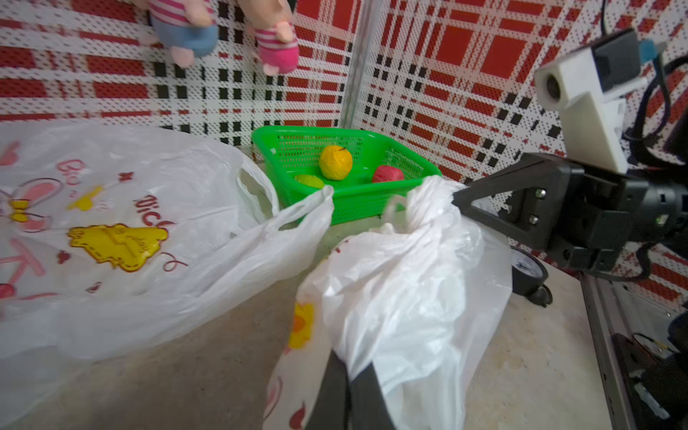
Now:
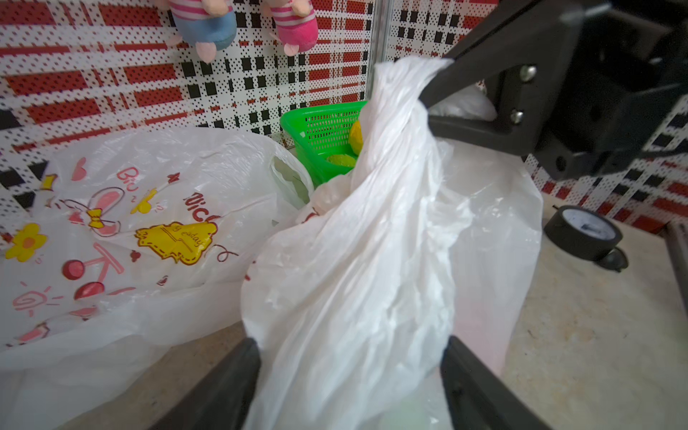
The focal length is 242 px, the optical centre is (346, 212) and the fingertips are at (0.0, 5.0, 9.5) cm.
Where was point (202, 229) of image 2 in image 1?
[151, 234]
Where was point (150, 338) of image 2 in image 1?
[68, 351]
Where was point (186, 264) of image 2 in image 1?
[126, 270]
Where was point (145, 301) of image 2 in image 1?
[67, 309]
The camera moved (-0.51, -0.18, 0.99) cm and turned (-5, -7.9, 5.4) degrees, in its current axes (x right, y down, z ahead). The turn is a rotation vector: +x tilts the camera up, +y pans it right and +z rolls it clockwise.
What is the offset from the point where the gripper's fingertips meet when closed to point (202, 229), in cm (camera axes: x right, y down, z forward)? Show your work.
Same point in image 1: (151, 234)
Lens distortion: small
Corrected for the turn = (151, 234) rotated by (5, 7.9, -5.4) degrees = (203, 227)
Shift in y = 227 - 229 = -2 px, too small to triangulate
Depth ~ 29.5 cm
Right of the camera ~ -17.7 cm
Down from the camera ~ 1.9 cm
Offset = (right, down, depth) - fingertips = (-17.7, 1.9, 29.5) - (0.0, 5.0, 9.5) = (-17.7, -3.1, 20.0) cm
Between the fingers? no
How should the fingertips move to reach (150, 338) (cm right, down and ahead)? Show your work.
Same point in image 1: (68, 351)
Lens distortion: small
Corrected for the turn = (68, 351) rotated by (5, 7.9, -5.4) degrees = (155, 329)
Shift in y = 329 - 338 = -9 px, too small to triangulate
Depth ~ 18.9 cm
Right of the camera ~ -15.5 cm
Down from the camera ~ 9.3 cm
Offset = (right, down, depth) - fingertips = (-15.5, 9.3, 18.9) - (0.0, 5.0, 9.5) = (-15.5, 4.3, 9.4) cm
Between the fingers? no
